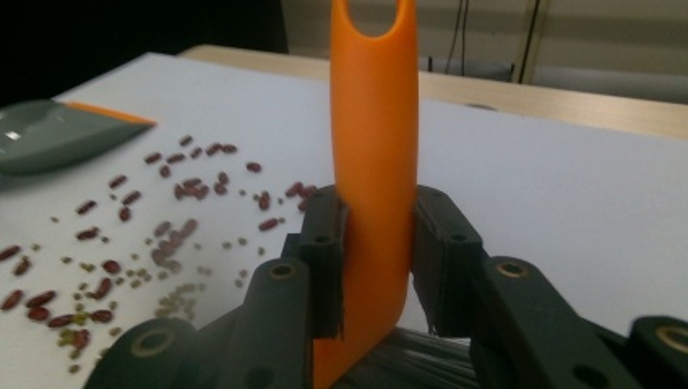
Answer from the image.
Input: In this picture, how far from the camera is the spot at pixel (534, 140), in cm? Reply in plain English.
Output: Measured from the camera, the spot at pixel (534, 140) is 29.4 centimeters away.
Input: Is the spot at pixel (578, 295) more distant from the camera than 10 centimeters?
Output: yes
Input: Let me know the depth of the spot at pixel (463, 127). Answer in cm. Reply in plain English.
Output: The range from the camera to the spot at pixel (463, 127) is 32.2 centimeters.
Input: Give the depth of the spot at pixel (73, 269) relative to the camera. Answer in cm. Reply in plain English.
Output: The distance between the lens and the spot at pixel (73, 269) is 25.1 centimeters.
